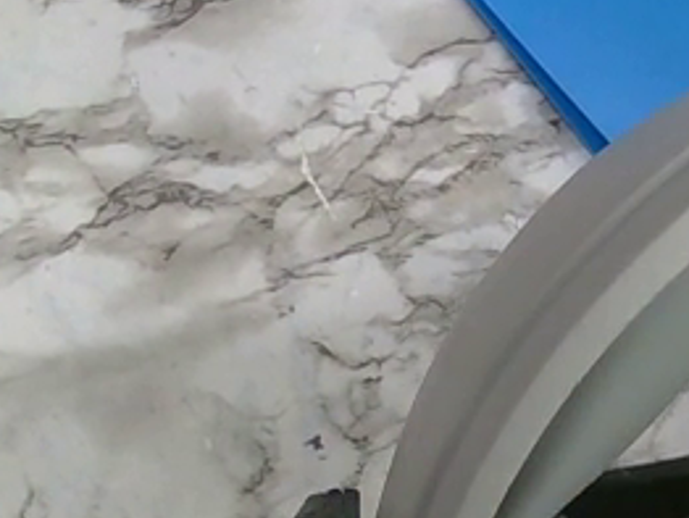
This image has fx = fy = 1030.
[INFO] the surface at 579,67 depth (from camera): 15.8 inches.
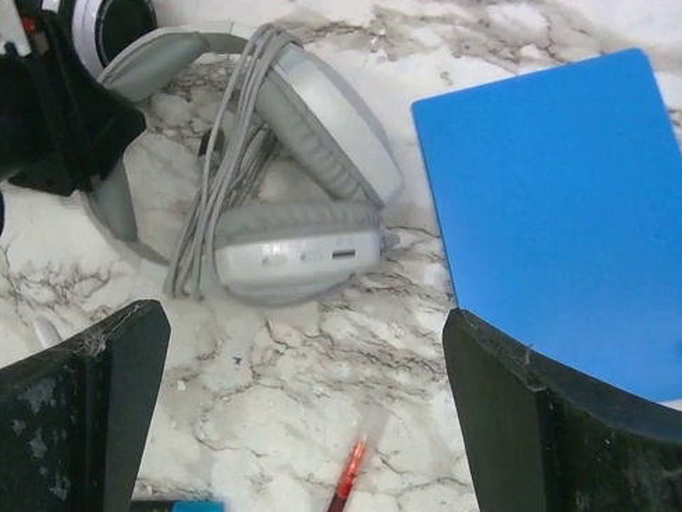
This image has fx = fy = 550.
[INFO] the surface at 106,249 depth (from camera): 16.3 inches.
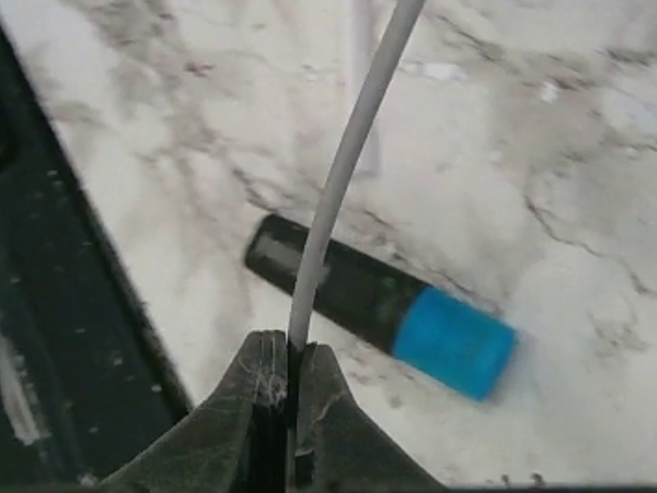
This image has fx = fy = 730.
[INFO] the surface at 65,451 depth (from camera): 12.0 inches.
